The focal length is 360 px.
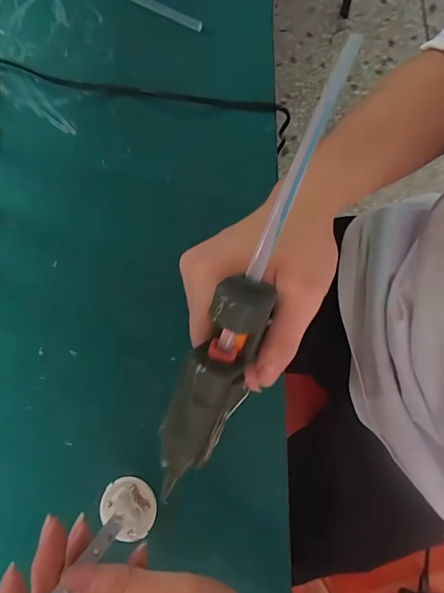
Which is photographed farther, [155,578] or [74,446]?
[74,446]

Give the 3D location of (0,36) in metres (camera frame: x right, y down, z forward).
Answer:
(-0.206, -0.242, 0.314)

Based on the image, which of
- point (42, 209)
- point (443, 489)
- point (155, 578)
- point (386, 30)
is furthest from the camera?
point (386, 30)

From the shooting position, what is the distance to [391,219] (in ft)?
1.272

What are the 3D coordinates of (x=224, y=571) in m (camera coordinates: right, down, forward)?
(0.001, 0.185, 0.263)

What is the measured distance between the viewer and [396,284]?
362mm

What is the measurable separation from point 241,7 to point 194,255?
0.870ft

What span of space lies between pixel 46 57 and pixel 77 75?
3.7cm

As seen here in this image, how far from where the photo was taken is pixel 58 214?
11.54 inches

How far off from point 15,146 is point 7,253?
9.7 cm

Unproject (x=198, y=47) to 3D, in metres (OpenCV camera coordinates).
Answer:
(-0.022, -0.234, 0.321)

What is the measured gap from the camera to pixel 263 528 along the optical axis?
0.284 meters

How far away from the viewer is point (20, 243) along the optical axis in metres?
0.288

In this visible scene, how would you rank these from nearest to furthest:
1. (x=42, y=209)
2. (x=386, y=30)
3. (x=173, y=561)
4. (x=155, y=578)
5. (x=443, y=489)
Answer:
(x=155, y=578)
(x=173, y=561)
(x=42, y=209)
(x=443, y=489)
(x=386, y=30)

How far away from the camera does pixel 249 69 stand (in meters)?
0.319

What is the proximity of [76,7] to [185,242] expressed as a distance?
254mm

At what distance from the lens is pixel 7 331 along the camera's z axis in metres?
0.280

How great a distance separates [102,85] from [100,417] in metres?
0.275

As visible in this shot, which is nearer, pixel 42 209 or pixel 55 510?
pixel 55 510

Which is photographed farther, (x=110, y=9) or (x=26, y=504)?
(x=110, y=9)

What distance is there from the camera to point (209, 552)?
0.270m

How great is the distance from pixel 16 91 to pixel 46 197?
105 millimetres

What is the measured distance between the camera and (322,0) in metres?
1.168
